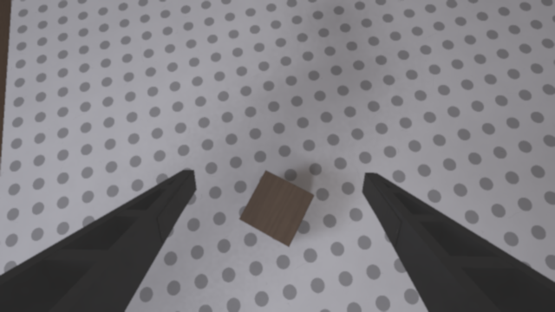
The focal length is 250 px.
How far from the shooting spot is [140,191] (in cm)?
25.6

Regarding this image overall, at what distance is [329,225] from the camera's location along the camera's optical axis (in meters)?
0.239

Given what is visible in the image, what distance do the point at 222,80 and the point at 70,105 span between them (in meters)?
0.178

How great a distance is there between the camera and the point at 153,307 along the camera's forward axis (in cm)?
22.8

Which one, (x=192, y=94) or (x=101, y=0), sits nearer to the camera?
(x=192, y=94)

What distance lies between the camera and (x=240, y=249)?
0.778 feet

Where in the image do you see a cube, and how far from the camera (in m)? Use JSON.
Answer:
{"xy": [277, 208], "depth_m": 0.200}

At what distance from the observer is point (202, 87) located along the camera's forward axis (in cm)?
28.3

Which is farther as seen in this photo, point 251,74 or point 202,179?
point 251,74

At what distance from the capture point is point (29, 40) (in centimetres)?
31.2

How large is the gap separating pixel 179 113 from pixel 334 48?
0.636ft

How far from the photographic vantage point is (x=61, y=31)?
313 millimetres

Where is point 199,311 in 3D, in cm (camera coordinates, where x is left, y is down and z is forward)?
(7.1, 14.2, 22.5)

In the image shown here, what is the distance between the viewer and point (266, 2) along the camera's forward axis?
0.309 metres

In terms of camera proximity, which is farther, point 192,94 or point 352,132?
point 192,94

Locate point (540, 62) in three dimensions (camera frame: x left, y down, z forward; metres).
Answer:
(-0.290, -0.103, 0.271)

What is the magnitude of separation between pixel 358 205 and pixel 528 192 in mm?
163

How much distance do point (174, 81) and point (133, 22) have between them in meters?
0.106
